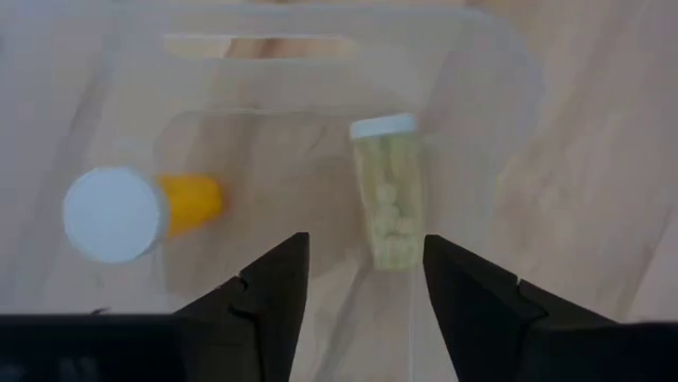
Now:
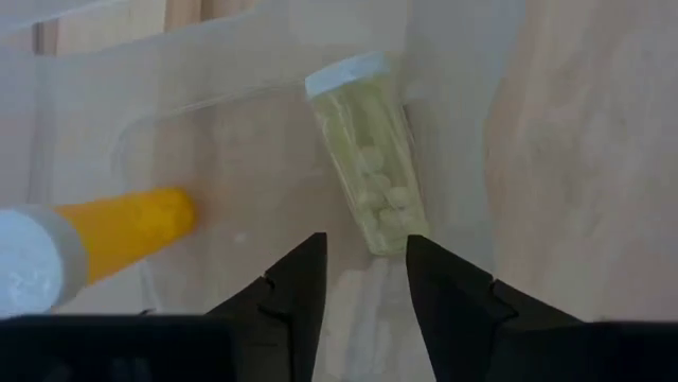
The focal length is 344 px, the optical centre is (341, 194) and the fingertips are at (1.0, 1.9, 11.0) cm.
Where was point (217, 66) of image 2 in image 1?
[271, 85]
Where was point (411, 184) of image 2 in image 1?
[418, 216]
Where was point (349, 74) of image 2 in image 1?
[386, 128]
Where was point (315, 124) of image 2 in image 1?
[350, 155]
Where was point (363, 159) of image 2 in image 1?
[384, 192]
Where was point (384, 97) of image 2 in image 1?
[409, 150]
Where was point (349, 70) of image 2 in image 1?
[387, 125]
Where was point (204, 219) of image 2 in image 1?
[229, 207]
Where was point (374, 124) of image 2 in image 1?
[397, 169]
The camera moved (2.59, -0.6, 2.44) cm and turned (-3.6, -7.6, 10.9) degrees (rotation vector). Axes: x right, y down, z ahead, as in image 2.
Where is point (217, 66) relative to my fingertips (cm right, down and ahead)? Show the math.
Match in image 1: (271, 85)
Lens distortion: small
Without the rotation = (271, 85) rotated by (3.6, 7.6, -10.9) degrees = (295, 75)
Parallax in x = 295 − 217 = 78 px
Pixels from centre = 295 − 341 = -46 px
Depth = (focal length × move right − pixels from centre × move ahead) / parallax = (344 × 2.59 − (-46) × 2.44) / 78 = (890.96 − (-112.24)) / 78 = 1003.2 / 78 = 12.9 cm
Right of the camera = (x − centre x) × depth / focal length = (217 − 341) × 12.9 / 344 = -4.7 cm
Down from the camera = (y − centre y) × depth / focal length = (66 − 194) × 12.9 / 344 = -4.8 cm
Offset = (right, down, depth) − fingertips = (-4.7, -4.8, 12.9) − (1.0, 1.9, 11.0) = (-5.7, -6.7, 1.9) cm
Would the fingertips close on that exact spot? no
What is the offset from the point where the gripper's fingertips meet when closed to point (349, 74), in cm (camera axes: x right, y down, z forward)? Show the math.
Match in image 1: (386, 128)
Lens distortion: small
Without the rotation = (386, 128) rotated by (3.6, 7.6, -10.9) degrees = (418, 91)
Parallax in x = 418 − 349 = 69 px
Pixels from centre = 418 − 341 = 77 px
Depth = (focal length × move right − pixels from centre × move ahead) / parallax = (344 × 2.59 − 77 × 2.44) / 69 = (890.96 − 187.88) / 69 = 703.08 / 69 = 10.2 cm
Right of the camera = (x − centre x) × depth / focal length = (349 − 341) × 10.2 / 344 = 0.2 cm
Down from the camera = (y − centre y) × depth / focal length = (74 − 194) × 10.2 / 344 = -3.6 cm
Offset = (right, down, depth) − fingertips = (0.2, -3.6, 10.2) − (1.0, 1.9, 11.0) = (-0.8, -5.5, -0.8) cm
Would the fingertips close on that exact spot? no
